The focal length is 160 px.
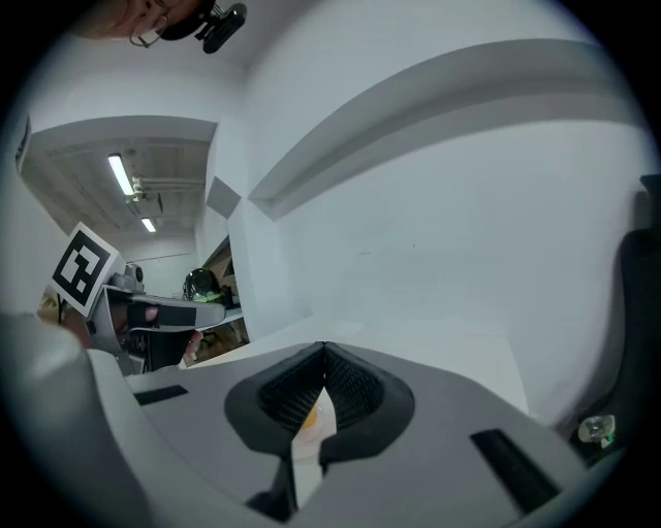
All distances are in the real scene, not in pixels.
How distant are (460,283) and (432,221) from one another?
191mm

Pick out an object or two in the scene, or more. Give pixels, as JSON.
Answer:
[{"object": "food", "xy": [309, 420]}]

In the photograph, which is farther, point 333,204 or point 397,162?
point 333,204

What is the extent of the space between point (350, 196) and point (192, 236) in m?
6.031

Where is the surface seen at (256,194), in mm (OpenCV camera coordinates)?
(-422, -399, 802)

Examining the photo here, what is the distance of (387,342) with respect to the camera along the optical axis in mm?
438

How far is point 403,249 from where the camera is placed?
17.95 inches

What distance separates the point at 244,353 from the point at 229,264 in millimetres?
972

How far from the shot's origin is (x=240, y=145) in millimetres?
778

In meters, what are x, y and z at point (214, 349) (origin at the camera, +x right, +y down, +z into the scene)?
(-1.731, 1.276, 1.841)

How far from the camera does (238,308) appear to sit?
3.861ft

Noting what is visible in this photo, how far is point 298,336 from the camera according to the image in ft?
1.892

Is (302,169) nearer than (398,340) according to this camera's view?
No

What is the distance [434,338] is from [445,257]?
243 mm

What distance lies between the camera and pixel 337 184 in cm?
57.8

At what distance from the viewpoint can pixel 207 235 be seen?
87.82 inches

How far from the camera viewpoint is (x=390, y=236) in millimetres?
476

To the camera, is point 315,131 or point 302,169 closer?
point 315,131
